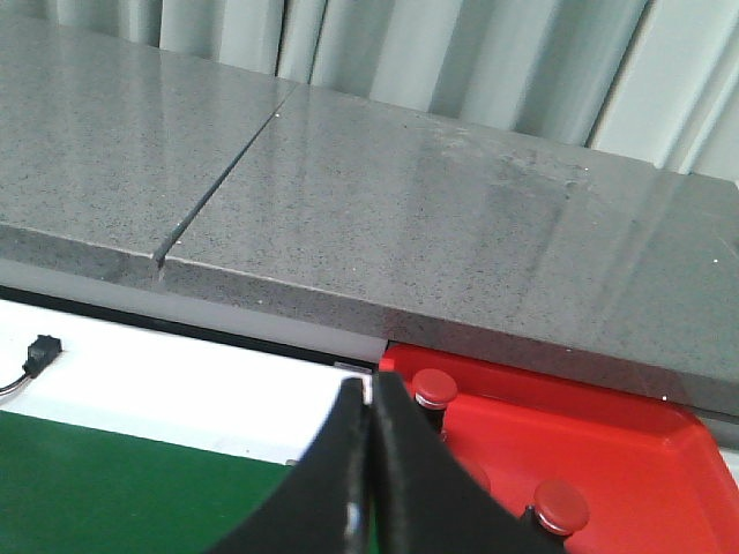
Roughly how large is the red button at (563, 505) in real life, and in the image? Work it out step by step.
Actual size ≈ 3.6 cm
Endpoints: (537, 514), (584, 499)
Apparent size = √((584 - 537)² + (514 - 499)²) = 49 px
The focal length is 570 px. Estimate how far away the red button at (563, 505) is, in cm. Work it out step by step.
Distance from the camera = focal length × actual size / apparent size = 570 × 3.6 / 49 = 41.9 cm
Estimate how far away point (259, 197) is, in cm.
64.8
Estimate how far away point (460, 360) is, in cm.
55.6
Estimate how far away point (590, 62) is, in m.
1.03
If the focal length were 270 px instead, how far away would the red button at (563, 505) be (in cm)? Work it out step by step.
Distance from the camera = focal length × actual size / apparent size = 270 × 3.6 / 49 = 19.8 cm
